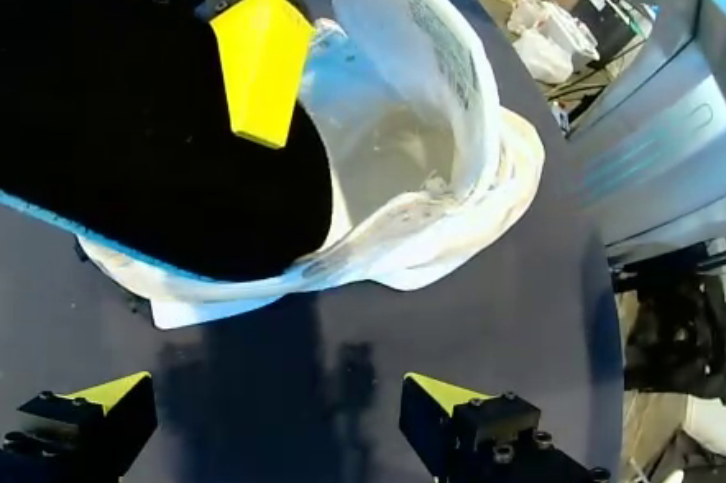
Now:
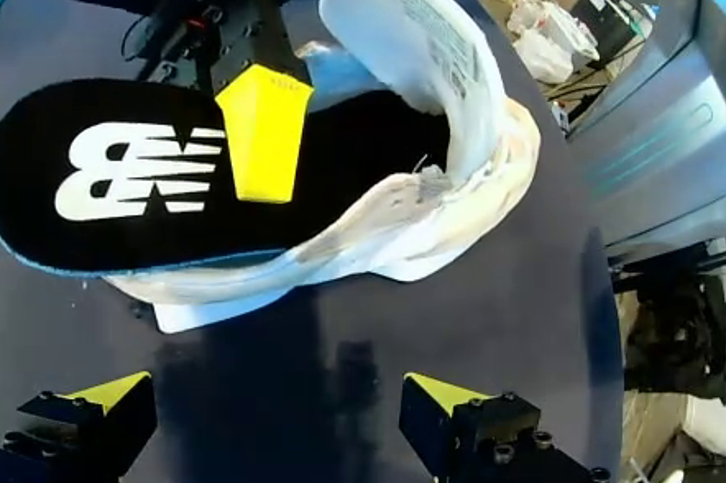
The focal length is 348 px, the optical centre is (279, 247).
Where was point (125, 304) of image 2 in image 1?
[122, 299]
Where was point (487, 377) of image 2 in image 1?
[487, 377]
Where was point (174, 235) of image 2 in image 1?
moved
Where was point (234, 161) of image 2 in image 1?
moved
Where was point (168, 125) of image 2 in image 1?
moved
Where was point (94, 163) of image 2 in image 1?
moved
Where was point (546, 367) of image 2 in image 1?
[545, 368]
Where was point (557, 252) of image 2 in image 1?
[557, 253]
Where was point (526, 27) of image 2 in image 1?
[526, 27]
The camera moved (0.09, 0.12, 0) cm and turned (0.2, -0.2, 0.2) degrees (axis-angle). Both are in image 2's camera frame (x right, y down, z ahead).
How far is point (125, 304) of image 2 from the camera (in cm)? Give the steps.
Same point in image 1: (122, 299)
Lens distortion: too large to triangulate
Depth by eye ≈ 20.0 cm
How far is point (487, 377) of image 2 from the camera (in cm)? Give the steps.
Same point in image 1: (487, 377)
Lens distortion: too large to triangulate
Depth by eye ≈ 20.0 cm
